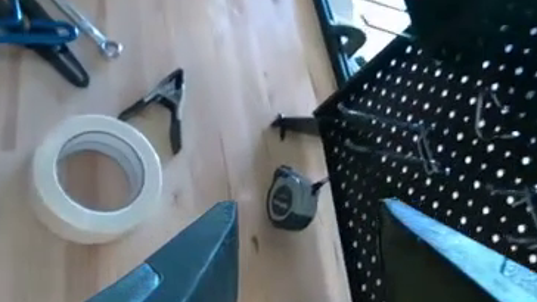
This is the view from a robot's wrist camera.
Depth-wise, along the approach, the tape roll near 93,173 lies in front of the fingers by 12.9 inches.
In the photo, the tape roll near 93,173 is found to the left of the gripper.
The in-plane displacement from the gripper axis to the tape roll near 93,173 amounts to 7.1 inches left and 5.5 inches down.
